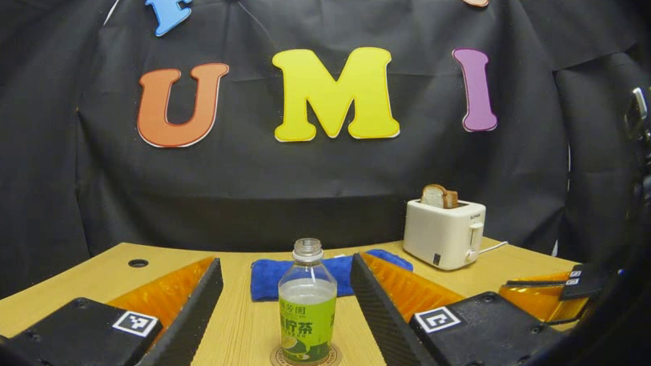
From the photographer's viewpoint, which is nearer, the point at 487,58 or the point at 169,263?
the point at 169,263

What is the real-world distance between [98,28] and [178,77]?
48.4 centimetres

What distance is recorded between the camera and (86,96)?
0.470 metres

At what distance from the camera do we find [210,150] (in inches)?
21.78

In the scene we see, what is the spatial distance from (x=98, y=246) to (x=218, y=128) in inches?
22.43

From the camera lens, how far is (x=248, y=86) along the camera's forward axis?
22.02 inches

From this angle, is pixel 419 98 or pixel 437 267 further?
pixel 419 98

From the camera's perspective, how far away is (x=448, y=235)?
458mm

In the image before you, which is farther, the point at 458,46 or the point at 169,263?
the point at 458,46

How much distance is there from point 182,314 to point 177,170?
1.845 feet

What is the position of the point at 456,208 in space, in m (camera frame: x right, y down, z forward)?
(0.274, 0.068, 0.481)

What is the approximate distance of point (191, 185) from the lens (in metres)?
0.551

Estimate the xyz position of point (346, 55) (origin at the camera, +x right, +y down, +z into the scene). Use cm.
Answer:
(6.6, -36.9, 58.1)

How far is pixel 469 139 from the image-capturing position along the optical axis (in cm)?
62.3

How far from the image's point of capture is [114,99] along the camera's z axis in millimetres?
505

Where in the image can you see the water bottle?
(307, 301)

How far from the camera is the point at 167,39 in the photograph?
1.761 feet

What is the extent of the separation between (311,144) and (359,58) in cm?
29.3
